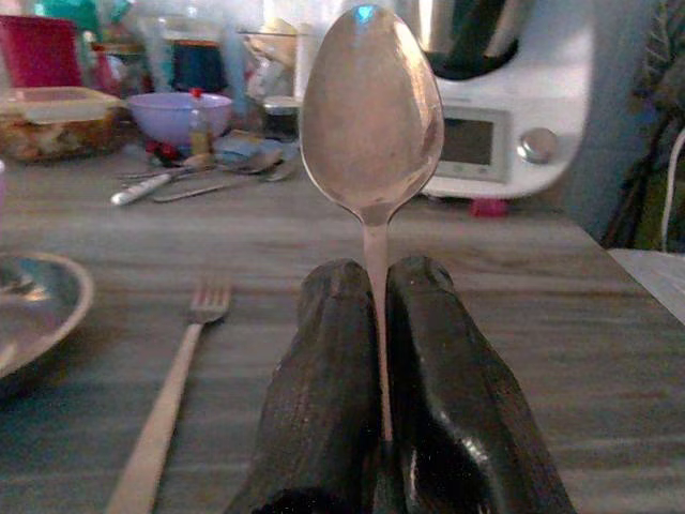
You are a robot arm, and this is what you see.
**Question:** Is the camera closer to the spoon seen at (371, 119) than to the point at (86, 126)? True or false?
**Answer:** True

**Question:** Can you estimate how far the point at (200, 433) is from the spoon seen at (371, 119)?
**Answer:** Approx. 15 centimeters

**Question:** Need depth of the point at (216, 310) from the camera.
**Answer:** Approx. 26 centimeters

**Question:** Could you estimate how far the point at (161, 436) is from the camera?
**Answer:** Approx. 18 centimeters

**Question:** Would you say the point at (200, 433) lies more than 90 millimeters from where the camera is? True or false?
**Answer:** True

